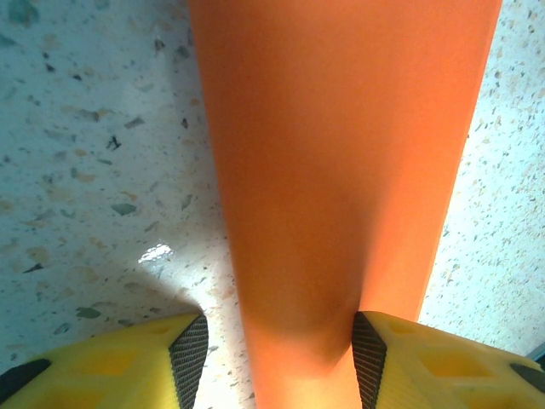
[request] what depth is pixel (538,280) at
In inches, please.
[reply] The depth is 9.0 in.
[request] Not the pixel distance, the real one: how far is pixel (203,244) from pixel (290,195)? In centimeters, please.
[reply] roughly 2.5 cm
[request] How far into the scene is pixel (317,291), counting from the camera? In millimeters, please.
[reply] Roughly 88 mm from the viewpoint.
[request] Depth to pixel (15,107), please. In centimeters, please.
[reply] Roughly 5.1 cm from the viewpoint.
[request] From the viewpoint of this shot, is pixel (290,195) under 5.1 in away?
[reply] Yes.
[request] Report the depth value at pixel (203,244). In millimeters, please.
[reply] Pixel (203,244) sits about 80 mm away.
